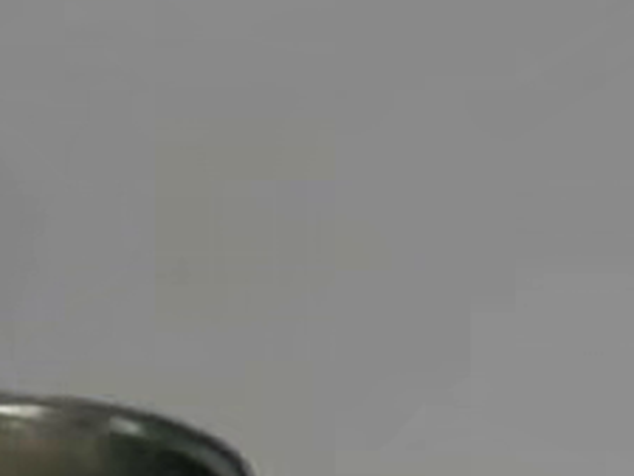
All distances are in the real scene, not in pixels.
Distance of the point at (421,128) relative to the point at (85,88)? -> 11.9 inches
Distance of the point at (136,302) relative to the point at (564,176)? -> 14.0 inches
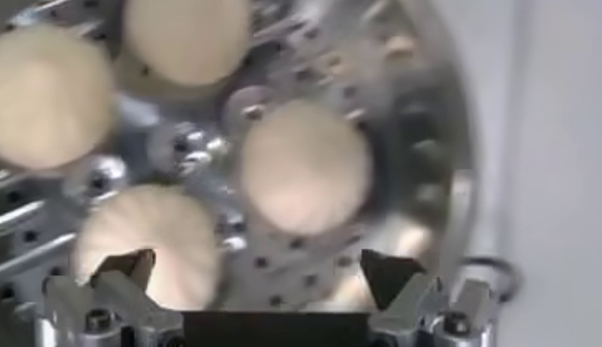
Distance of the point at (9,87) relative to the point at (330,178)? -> 6.6 inches
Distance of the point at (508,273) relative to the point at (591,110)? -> 8.7 inches
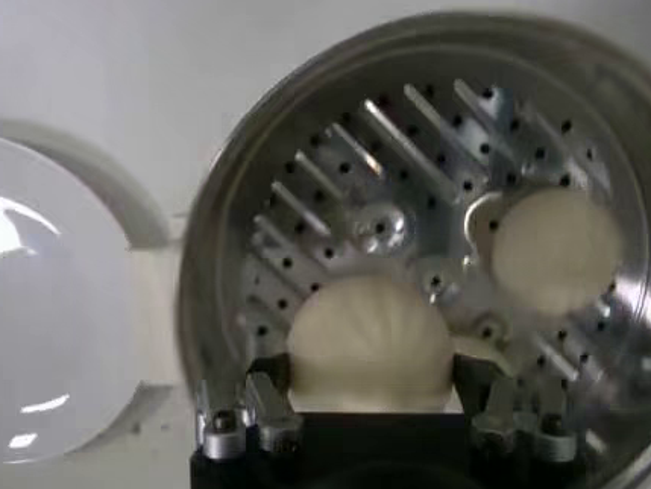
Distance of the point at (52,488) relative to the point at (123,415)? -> 4.7 inches
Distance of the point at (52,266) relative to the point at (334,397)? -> 14.7 inches
